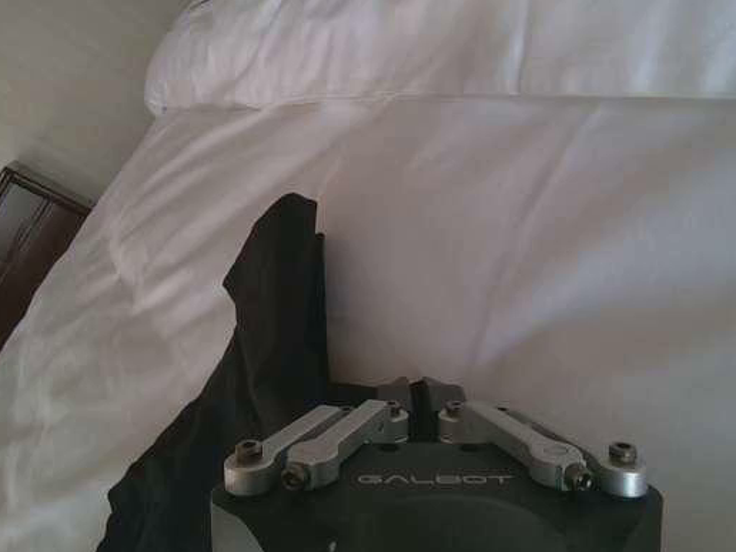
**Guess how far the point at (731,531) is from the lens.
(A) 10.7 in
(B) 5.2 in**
(B)

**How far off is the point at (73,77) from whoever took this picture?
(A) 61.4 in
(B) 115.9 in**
(B)

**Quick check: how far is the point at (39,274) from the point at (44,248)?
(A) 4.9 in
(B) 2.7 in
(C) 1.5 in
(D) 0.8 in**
(A)

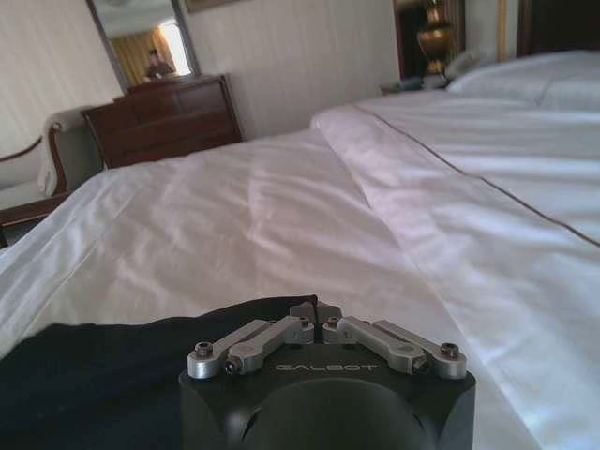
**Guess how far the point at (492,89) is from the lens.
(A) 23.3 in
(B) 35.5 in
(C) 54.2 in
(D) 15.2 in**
(C)

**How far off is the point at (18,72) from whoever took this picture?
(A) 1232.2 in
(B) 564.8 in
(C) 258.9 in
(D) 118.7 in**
(D)

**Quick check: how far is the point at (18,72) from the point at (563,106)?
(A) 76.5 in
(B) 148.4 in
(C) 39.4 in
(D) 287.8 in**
(B)

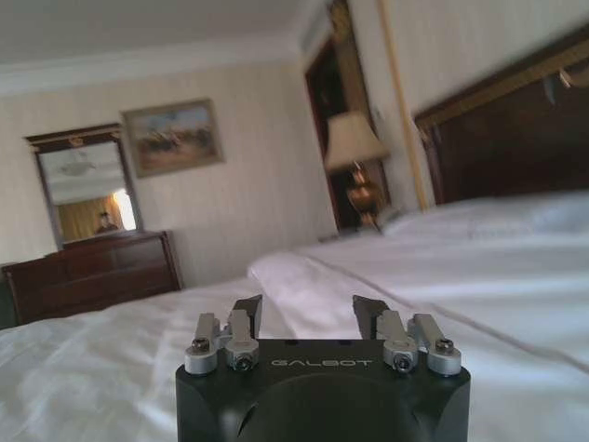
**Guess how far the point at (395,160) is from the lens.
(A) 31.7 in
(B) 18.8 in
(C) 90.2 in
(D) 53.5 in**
(C)

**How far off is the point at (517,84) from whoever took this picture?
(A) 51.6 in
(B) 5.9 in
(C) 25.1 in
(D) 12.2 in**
(A)

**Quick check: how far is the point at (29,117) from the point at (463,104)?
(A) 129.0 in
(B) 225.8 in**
(A)

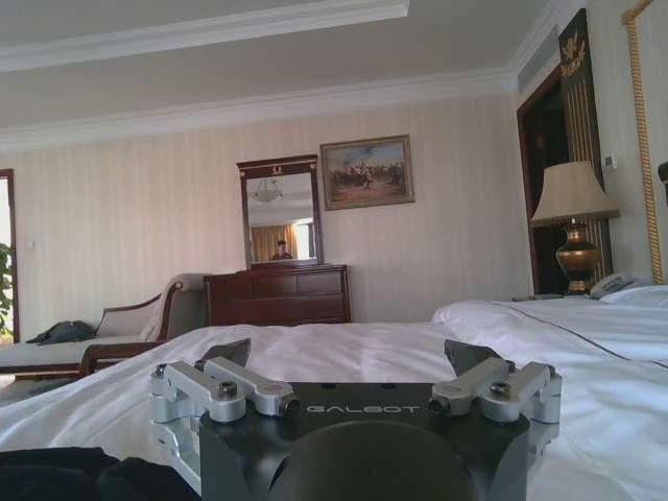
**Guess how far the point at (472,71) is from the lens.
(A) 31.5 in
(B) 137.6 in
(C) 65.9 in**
(B)

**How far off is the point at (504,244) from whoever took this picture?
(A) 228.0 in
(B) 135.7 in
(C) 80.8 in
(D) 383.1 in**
(B)

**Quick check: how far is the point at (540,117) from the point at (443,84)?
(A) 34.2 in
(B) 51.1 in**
(A)

